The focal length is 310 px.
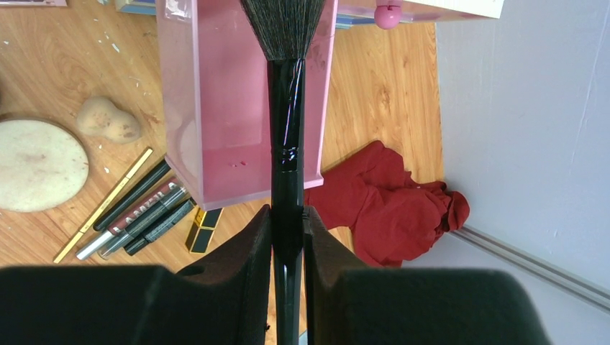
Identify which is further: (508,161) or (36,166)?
(508,161)

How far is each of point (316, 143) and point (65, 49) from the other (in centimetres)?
26.0

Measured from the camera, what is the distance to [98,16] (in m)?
0.283

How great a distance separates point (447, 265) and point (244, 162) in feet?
2.304

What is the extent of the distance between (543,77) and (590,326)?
462 millimetres

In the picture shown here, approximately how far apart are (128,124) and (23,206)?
0.121m

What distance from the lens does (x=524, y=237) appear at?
658mm

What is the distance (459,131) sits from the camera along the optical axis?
0.641 metres

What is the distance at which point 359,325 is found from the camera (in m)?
0.030

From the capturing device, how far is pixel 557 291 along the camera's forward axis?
61.8 centimetres

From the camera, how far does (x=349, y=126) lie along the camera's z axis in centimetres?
51.3

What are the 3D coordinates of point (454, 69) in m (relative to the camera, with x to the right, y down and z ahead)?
(0.284, -0.189, 0.575)

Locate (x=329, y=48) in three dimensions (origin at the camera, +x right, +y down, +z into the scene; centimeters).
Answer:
(1.4, -6.5, 16.3)

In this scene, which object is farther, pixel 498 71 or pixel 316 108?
pixel 498 71

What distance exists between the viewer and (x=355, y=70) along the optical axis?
0.482m

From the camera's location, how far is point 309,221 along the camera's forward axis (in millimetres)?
116

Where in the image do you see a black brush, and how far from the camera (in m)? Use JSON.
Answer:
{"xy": [284, 108], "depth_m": 0.123}

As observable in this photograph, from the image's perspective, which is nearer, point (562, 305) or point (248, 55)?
point (248, 55)
